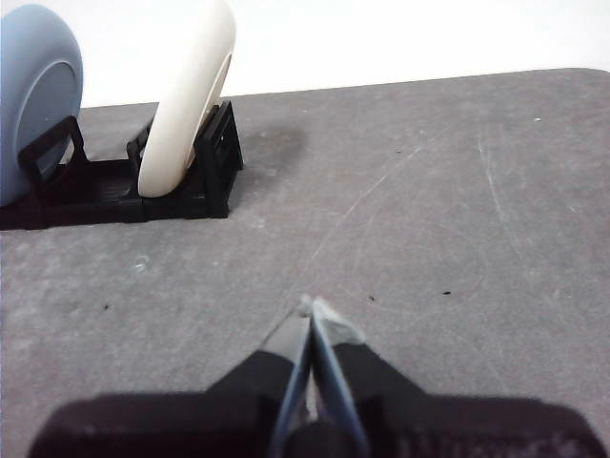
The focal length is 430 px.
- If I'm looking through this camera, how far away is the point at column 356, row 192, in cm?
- Roughly 43.6 centimeters from the viewpoint.
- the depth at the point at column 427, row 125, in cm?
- Its depth is about 56.5 centimeters.
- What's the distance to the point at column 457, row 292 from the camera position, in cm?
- The depth is 30.3 centimeters.
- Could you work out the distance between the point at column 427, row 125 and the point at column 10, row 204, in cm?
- About 48.1 centimeters apart.
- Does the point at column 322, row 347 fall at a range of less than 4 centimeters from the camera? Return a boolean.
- false
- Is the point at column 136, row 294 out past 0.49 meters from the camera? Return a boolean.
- false
